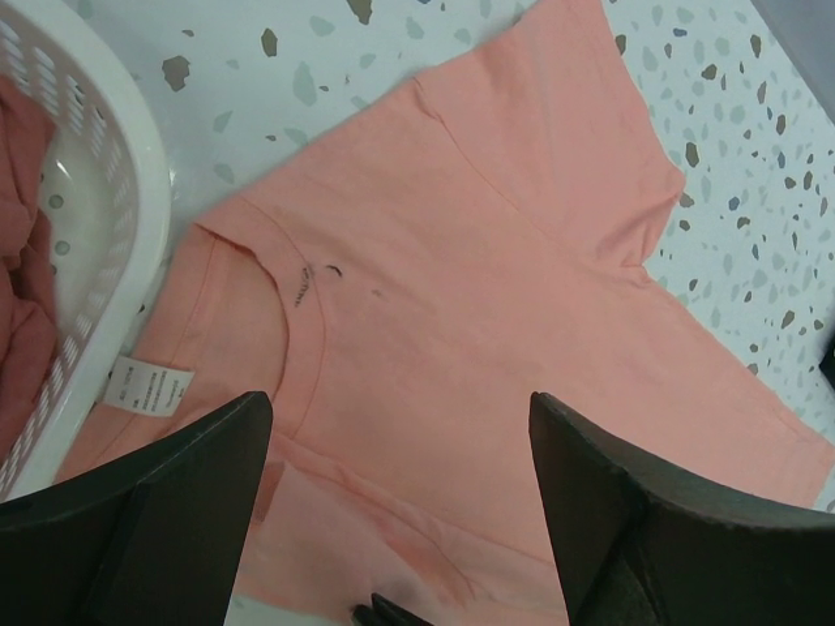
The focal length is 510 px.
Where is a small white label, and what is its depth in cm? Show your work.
Pixel: (144, 387)
Edge pixels: (142, 414), (153, 366)
Apparent size = sqrt((153 - 142)**2 + (414 - 366)**2) = 49 px
True size ~ 2.4 cm
Distance = focal length * true size / apparent size = 510 * 2.4 / 49 = 25.0 cm
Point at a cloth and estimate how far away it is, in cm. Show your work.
Pixel: (28, 300)
Edge pixels: (28, 98), (28, 417)
Apparent size = 417 - 98 = 319 px
True size ~ 13.2 cm
Distance = focal length * true size / apparent size = 510 * 13.2 / 319 = 21.1 cm
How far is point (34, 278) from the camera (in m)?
0.218
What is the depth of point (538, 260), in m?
0.357
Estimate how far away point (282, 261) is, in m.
0.276
